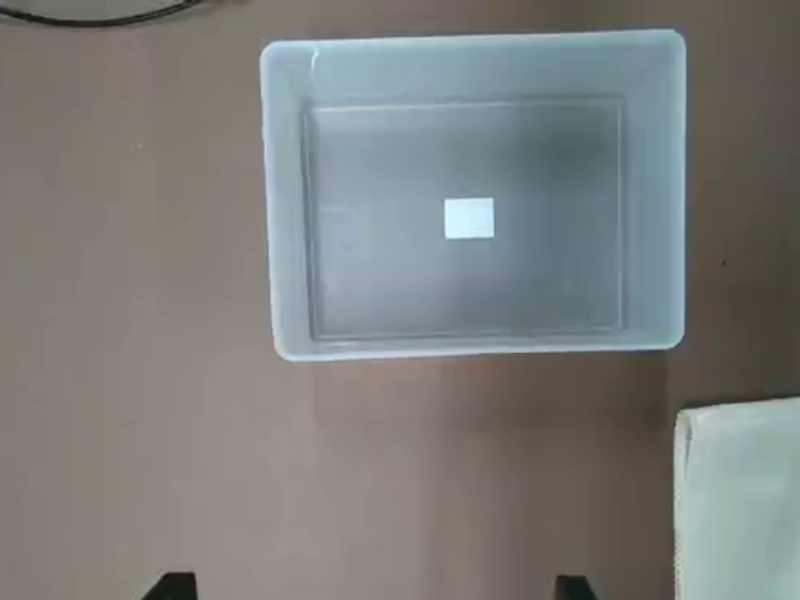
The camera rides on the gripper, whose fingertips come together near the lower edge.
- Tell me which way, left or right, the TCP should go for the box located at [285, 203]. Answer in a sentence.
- The lateral correction needed for the box is to the left.
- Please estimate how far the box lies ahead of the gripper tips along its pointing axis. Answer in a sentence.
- For the fingertips to be even with the box, the arm must advance 0.374 m.
